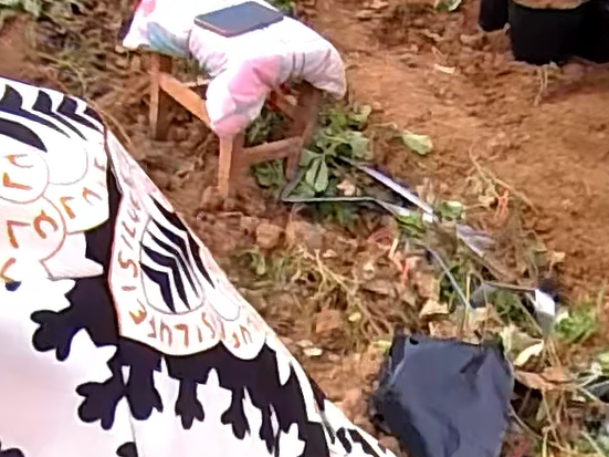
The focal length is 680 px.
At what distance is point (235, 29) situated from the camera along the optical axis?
3.784 ft

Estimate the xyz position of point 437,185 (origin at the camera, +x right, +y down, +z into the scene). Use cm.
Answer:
(23.7, -7.7, 122.5)

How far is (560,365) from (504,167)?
391 millimetres

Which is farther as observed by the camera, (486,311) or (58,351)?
(486,311)

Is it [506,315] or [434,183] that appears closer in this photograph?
[506,315]

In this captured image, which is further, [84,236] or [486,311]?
[486,311]

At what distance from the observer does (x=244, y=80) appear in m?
1.069

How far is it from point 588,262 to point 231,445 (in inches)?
39.07

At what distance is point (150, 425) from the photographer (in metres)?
0.152

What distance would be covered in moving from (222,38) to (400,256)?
457mm

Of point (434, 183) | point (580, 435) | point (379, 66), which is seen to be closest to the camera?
point (580, 435)

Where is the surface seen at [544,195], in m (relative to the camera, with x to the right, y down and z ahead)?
(0.408, -0.057, 1.169)

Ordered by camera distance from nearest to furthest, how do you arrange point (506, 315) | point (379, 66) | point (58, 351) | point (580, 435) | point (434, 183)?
point (58, 351)
point (580, 435)
point (506, 315)
point (434, 183)
point (379, 66)

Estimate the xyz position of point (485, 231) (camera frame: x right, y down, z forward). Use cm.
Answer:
(29.2, 0.5, 110.5)

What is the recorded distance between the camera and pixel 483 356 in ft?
2.889

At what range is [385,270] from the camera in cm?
110.1

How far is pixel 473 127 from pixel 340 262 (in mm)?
424

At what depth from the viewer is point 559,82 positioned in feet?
4.685

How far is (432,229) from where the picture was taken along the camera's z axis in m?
1.119

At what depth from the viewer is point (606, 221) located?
1147 millimetres

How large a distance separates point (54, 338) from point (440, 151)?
3.866ft

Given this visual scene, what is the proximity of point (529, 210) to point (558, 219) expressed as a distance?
0.046 meters

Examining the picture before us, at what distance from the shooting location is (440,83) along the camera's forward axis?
1.477 meters
